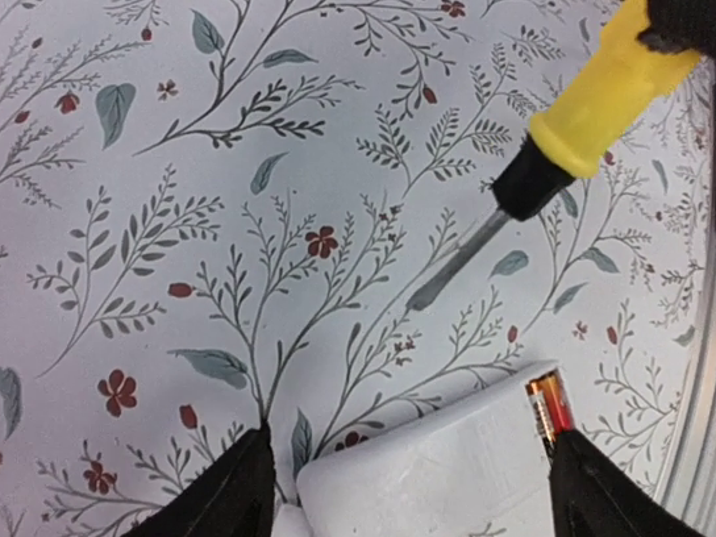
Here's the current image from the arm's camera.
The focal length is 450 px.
**Seen from my wrist camera, is the screwdriver above or below my line, and how far?
[1] 0.08 metres up
[2] 0.08 metres down**
1

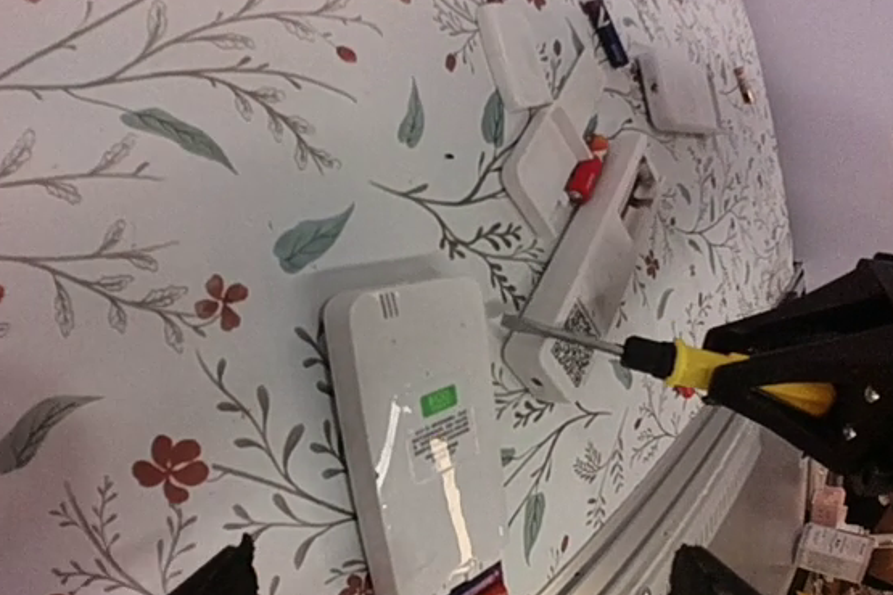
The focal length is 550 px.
**Seen from my wrist camera, is the purple-blue battery above or below my line, and how far?
[1] 0.12 metres down
[2] 0.12 metres up**
2

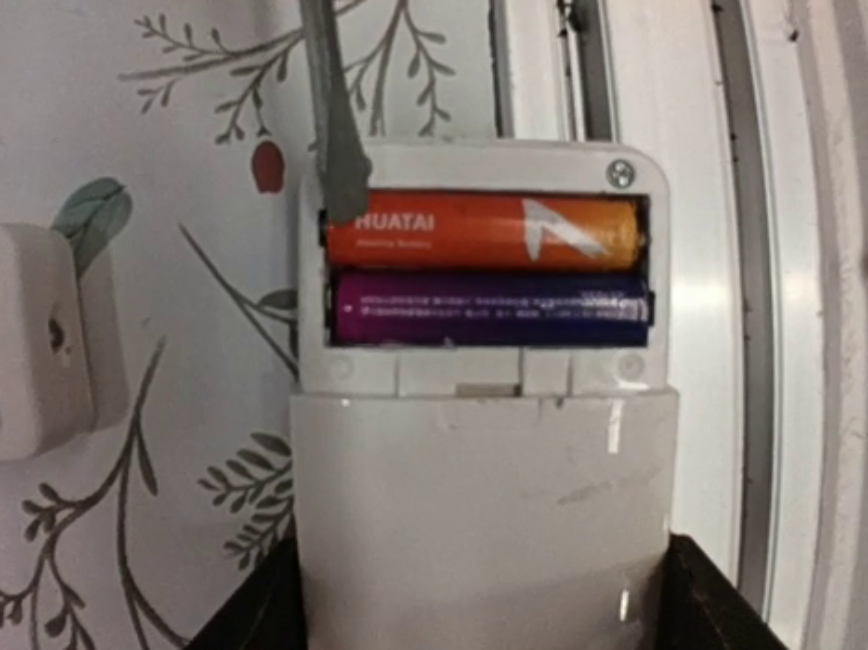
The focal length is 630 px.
**Seen from my wrist camera, is the orange battery at (460, 231) above or below my line, and how far?
[1] 0.05 metres down
[2] 0.05 metres up**
2

